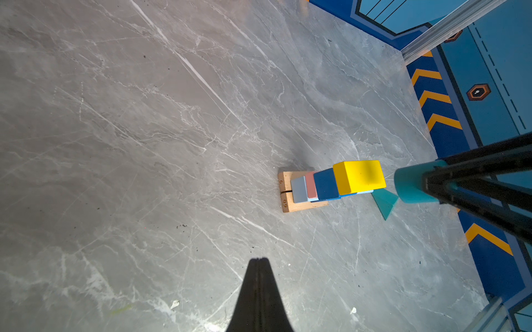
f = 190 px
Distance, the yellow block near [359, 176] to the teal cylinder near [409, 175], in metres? The Euclidean distance from the yellow block near [359, 176] to the teal cylinder near [409, 175] measures 0.042m.
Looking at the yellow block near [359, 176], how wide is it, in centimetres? Measured across, the yellow block near [359, 176] comes to 2.9cm.
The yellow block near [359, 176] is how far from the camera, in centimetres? In this image, the depth of the yellow block near [359, 176] is roughly 18.9cm.
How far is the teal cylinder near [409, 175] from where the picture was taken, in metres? The teal cylinder near [409, 175] is at a depth of 0.154m.
